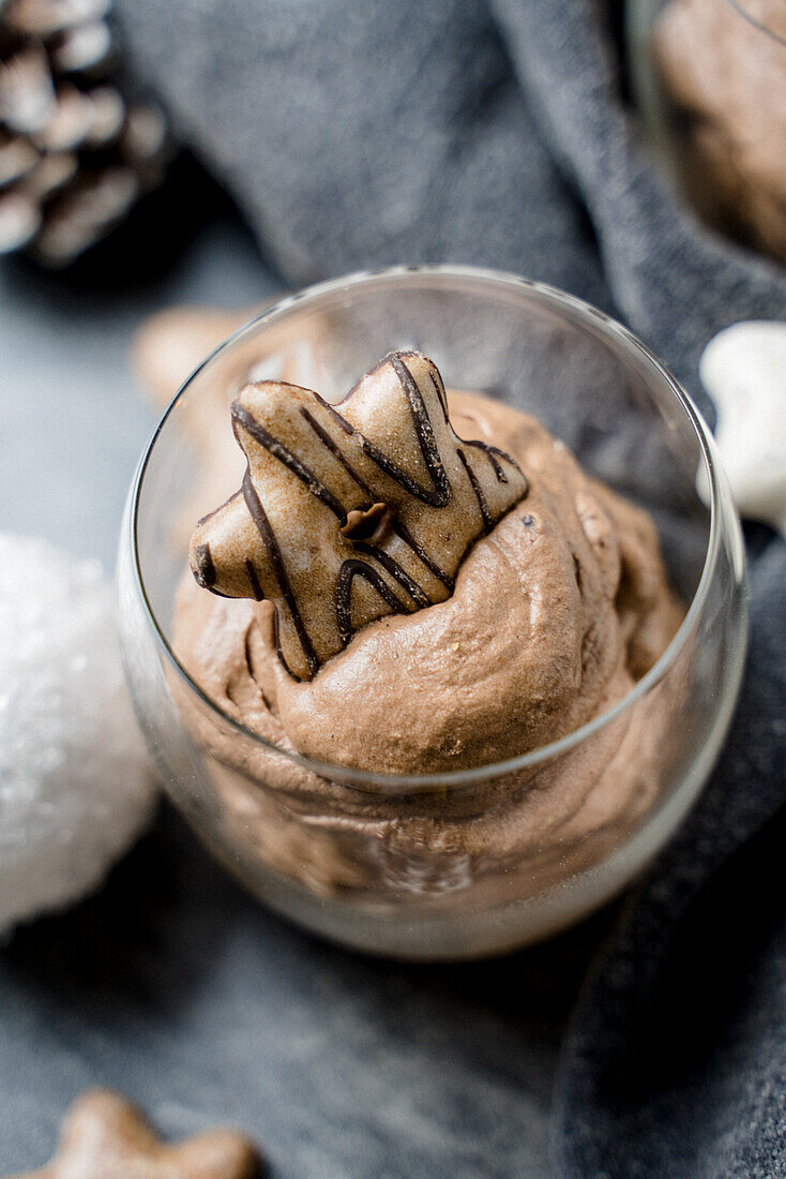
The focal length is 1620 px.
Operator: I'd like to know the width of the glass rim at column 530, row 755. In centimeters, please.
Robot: approx. 7.4 cm
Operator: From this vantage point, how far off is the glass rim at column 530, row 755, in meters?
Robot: approx. 0.194 m
